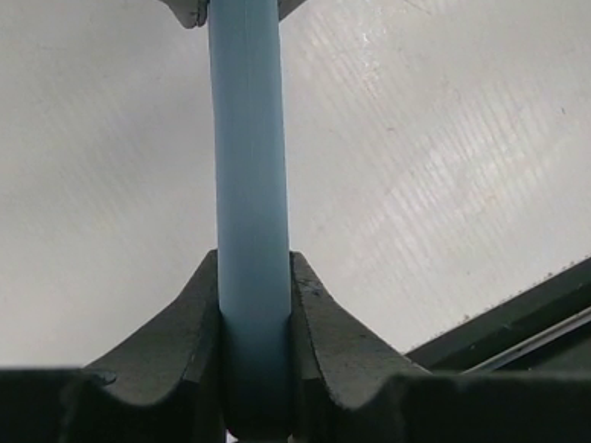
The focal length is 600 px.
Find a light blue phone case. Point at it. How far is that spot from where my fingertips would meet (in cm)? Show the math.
Where the fingertips would meet: at (259, 264), depth ≈ 14.9 cm
Light blue phone case: at (245, 125), depth ≈ 10.8 cm
Ahead = object depth - fingertip depth = 10.8 - 14.9 = -4.1 cm
Right of the fingertips ≈ -0.2 cm
Down from the fingertips ≈ -3.0 cm
Total distance = sqrt(ahead^2 + right^2 + down^2) = sqrt((-4.1)^2 + (-0.2)^2 + (-3.0)^2) = 5.1 cm
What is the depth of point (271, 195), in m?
0.11
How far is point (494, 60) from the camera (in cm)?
26.1
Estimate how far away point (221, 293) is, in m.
0.11
